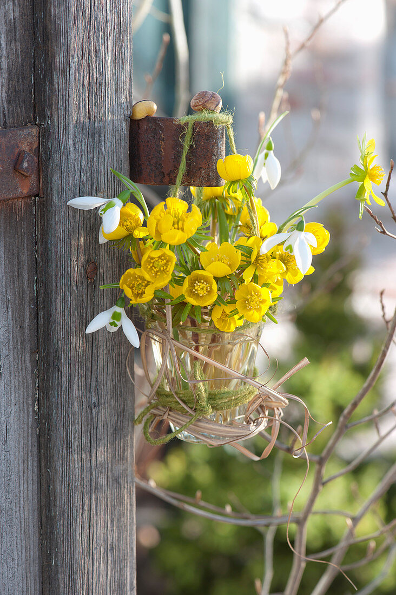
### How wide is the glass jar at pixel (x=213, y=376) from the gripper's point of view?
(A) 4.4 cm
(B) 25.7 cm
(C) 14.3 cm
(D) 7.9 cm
(D) 7.9 cm

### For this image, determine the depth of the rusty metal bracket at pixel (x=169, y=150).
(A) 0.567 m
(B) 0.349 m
(A) 0.567 m

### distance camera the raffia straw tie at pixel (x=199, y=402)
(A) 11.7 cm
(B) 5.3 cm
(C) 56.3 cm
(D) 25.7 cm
(C) 56.3 cm

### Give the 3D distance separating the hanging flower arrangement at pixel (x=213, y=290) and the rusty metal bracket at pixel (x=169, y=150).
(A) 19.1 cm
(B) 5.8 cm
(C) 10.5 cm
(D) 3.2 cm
(C) 10.5 cm

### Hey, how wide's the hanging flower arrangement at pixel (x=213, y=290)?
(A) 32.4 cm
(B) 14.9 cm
(B) 14.9 cm

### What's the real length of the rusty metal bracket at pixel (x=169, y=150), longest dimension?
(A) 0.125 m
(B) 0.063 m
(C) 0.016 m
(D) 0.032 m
(B) 0.063 m

